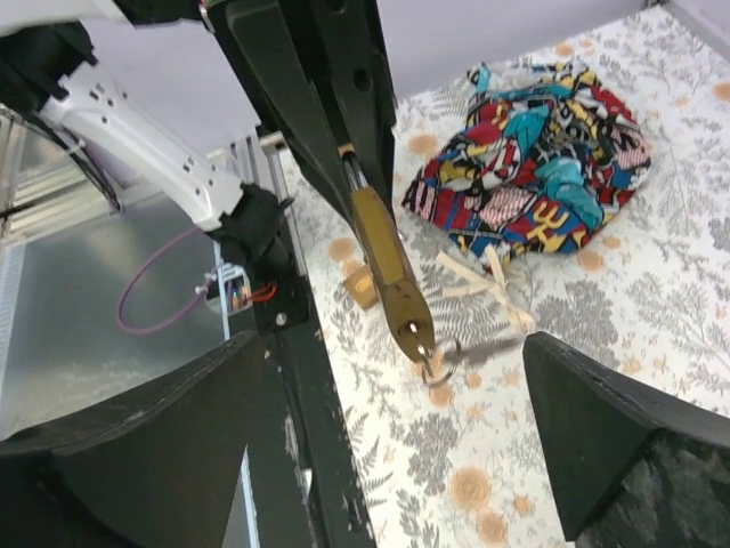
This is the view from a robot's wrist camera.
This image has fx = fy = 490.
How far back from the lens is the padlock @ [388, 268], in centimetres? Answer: About 17.8 cm.
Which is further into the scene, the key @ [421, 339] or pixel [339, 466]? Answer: Pixel [339, 466].
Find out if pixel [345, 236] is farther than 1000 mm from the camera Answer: No.
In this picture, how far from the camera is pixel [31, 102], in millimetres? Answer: About 457 mm.
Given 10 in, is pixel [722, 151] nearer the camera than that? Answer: No.
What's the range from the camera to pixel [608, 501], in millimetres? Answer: About 88 mm.
